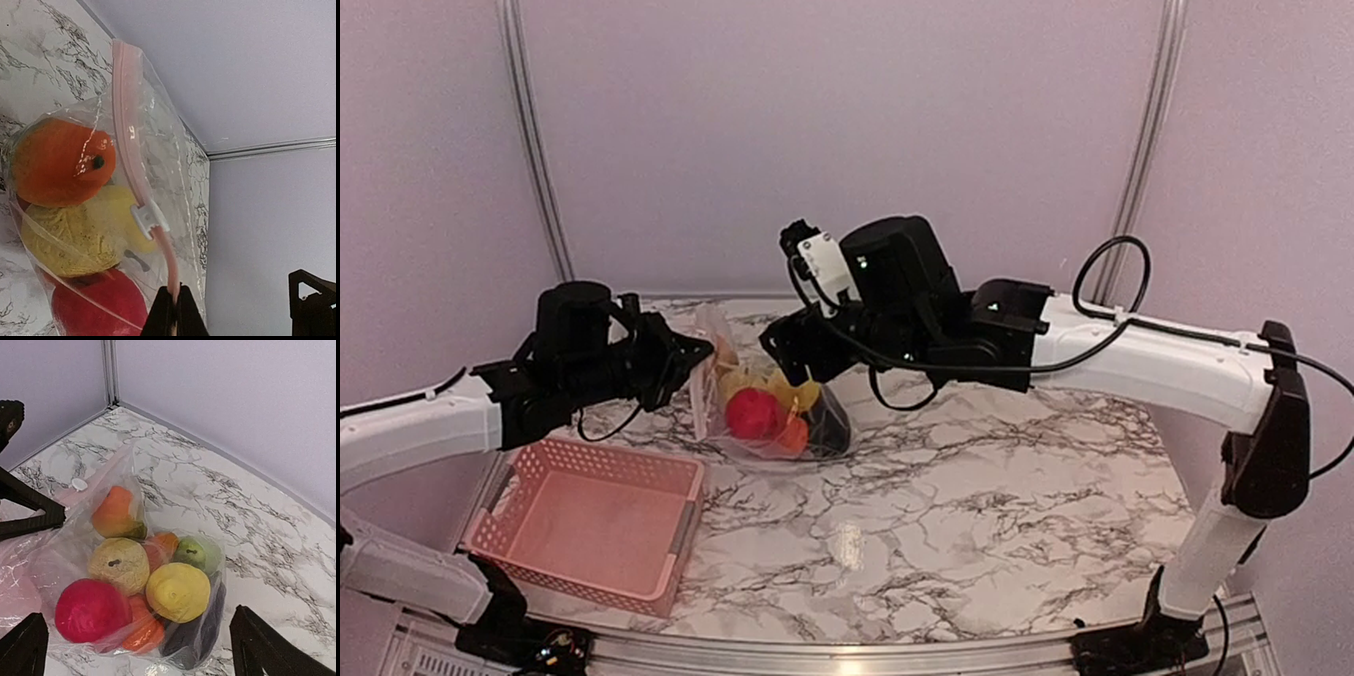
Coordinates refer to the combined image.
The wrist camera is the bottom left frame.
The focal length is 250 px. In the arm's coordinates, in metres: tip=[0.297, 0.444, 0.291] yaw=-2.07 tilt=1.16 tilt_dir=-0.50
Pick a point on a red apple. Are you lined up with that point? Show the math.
Red apple: pixel (91, 609)
Spot straight below the gripper: (138, 661)
Offset right in the picture ≈ -0.040 m
Offset up in the picture ≈ 0.035 m
Picture right, in the arm's axes = (cos(yaw), sin(yaw)) = (cos(-2.07), sin(-2.07)) = (-0.479, -0.878)
Picture up, in the arm's axes = (-sin(yaw), cos(yaw)) = (0.878, -0.479)
Move = offset right × picture right + offset up × picture up = -0.040 × (-0.479, -0.878) + 0.035 × (0.878, -0.479) = (0.050, 0.018) m
Goal = tip + move = (0.297, 0.444) + (0.050, 0.018) = (0.347, 0.462) m
Distance to move = √(0.050² + 0.018²) = 0.053 m
Lined up (within 0.02 m)? 0.053 ≥ 0.02, so no
